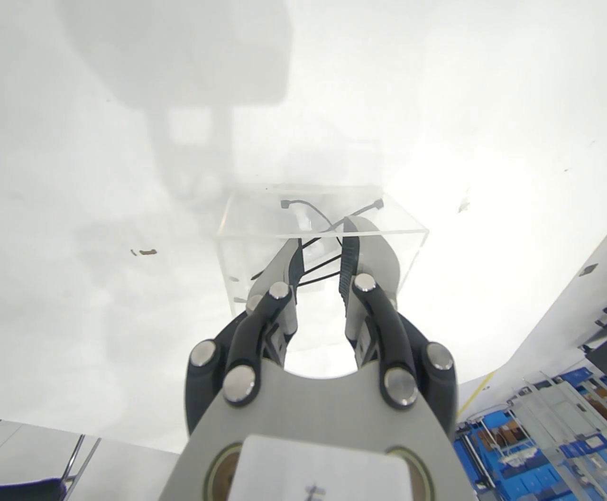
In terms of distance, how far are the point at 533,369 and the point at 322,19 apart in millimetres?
4854

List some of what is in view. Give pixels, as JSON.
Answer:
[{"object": "small clear box", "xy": [266, 251]}]

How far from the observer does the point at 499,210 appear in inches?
6.52

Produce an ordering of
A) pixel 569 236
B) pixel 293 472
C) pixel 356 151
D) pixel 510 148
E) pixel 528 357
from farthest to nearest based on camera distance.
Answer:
pixel 528 357 → pixel 569 236 → pixel 510 148 → pixel 356 151 → pixel 293 472

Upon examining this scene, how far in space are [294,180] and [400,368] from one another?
9.5 centimetres

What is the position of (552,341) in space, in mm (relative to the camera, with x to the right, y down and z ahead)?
(2825, 1317, 2589)

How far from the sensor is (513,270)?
22.2cm

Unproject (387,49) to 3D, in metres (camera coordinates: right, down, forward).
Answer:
(0.028, -0.079, 0.091)

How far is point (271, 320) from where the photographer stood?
75 mm

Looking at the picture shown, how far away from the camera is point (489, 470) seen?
3.613 metres

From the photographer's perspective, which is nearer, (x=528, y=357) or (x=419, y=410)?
(x=419, y=410)

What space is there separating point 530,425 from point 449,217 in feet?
18.718

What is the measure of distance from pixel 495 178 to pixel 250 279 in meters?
0.186

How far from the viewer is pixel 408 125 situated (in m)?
0.112

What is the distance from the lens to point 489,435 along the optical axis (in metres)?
3.894

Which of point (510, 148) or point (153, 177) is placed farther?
point (510, 148)

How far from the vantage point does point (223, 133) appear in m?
0.095

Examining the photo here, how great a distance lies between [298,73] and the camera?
0.089m
